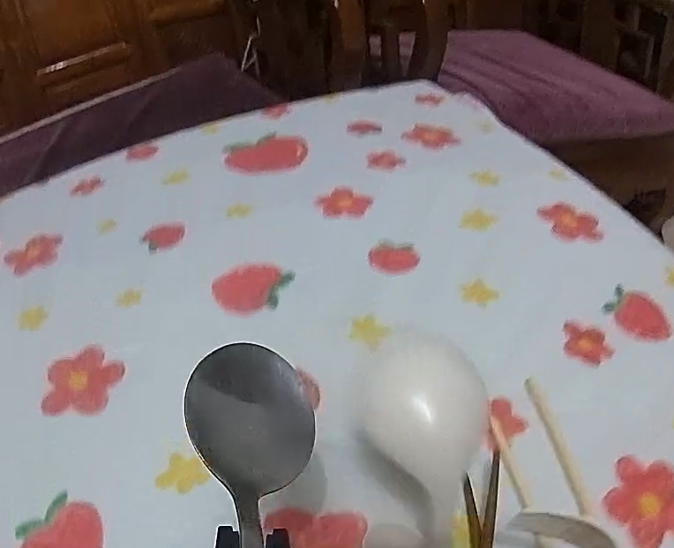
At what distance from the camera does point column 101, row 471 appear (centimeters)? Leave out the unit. 25.1
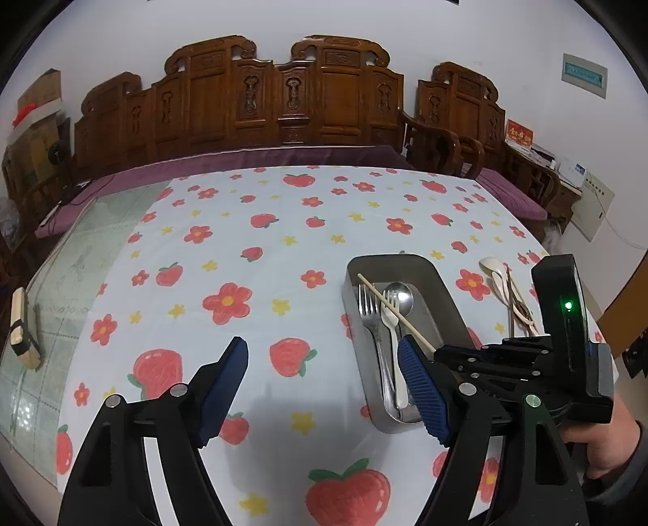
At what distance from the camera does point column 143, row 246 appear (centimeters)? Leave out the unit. 39.2
